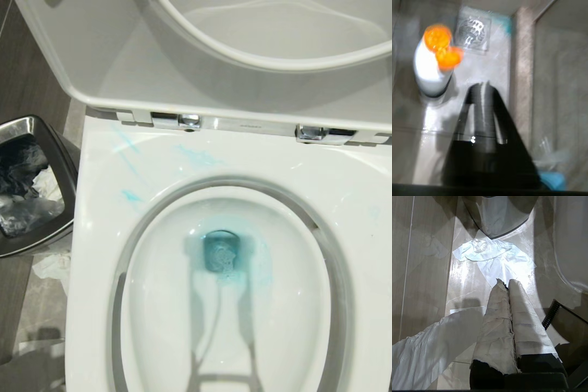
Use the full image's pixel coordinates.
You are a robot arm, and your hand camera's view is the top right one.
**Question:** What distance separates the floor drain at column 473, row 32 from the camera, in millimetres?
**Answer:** It's roughly 537 millimetres from the lens.

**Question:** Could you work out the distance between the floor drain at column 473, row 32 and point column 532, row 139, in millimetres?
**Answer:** They're about 354 millimetres apart.

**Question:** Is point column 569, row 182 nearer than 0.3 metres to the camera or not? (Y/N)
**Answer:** N

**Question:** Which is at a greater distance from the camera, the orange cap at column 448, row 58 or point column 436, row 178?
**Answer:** I think point column 436, row 178.

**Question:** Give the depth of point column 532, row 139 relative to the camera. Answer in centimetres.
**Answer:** Maybe 47.8 centimetres.

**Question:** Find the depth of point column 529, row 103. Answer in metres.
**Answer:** 0.487 metres.

